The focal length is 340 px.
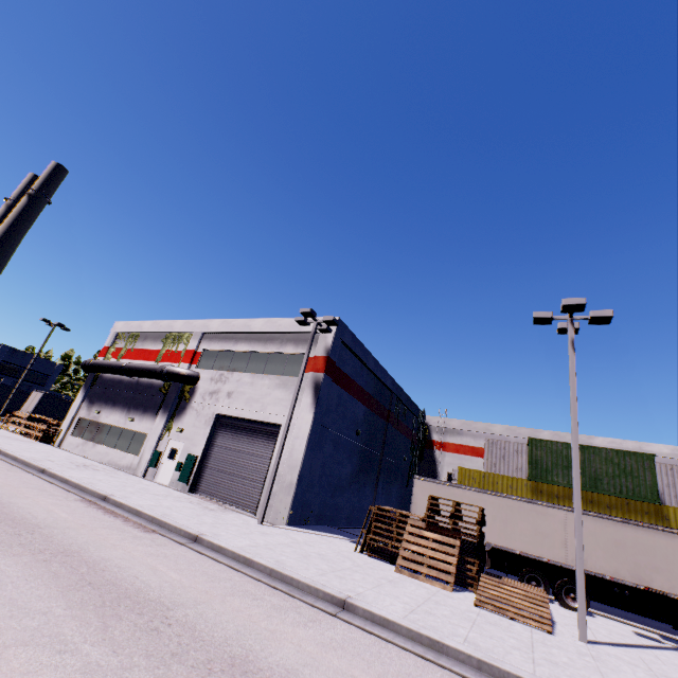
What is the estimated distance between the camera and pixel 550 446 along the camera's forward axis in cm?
2192

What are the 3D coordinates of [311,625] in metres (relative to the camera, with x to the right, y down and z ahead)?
(-0.53, 5.63, 6.66)

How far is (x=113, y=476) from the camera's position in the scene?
1781 centimetres

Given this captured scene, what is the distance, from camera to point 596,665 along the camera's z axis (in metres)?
7.47

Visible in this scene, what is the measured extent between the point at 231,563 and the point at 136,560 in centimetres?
236

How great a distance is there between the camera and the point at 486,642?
7242 mm

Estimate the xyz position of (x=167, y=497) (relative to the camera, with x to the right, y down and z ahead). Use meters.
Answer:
(-7.79, 7.21, 15.43)

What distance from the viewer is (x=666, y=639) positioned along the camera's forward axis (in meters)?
11.7

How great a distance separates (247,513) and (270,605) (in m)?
10.8

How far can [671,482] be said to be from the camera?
67.7ft

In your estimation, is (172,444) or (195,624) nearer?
(195,624)

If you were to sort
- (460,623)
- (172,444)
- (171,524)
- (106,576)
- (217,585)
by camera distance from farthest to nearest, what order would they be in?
1. (172,444)
2. (171,524)
3. (460,623)
4. (217,585)
5. (106,576)

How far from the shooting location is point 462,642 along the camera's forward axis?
6.91 meters

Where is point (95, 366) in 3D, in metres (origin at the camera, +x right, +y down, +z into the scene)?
(-19.31, 2.15, 26.92)

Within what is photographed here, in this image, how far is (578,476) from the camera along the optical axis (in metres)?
10.5

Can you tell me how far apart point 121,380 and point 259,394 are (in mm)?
14138

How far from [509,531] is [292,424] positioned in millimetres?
12395

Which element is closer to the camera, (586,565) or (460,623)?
(460,623)

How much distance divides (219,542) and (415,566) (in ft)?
21.8

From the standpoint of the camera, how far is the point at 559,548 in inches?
640

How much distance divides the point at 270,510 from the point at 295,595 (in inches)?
361

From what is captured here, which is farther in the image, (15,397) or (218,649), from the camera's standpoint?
(15,397)

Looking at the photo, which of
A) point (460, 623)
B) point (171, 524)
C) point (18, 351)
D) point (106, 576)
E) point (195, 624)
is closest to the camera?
point (195, 624)
